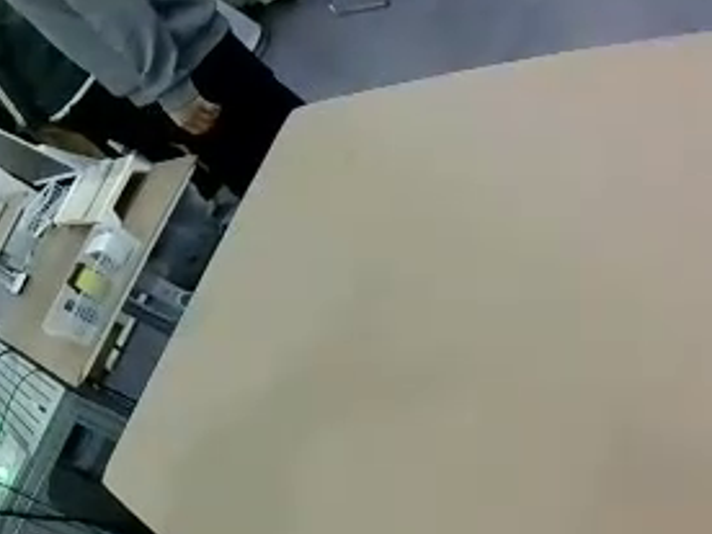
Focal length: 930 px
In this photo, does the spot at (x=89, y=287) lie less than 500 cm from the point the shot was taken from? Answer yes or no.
yes

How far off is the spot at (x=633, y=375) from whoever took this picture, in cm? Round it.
60 cm

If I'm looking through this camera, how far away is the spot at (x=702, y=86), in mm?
692 mm

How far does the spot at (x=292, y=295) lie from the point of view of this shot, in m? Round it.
1.04 m

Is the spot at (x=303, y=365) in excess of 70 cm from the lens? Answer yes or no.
yes

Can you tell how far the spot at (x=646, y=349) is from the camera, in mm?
606 mm

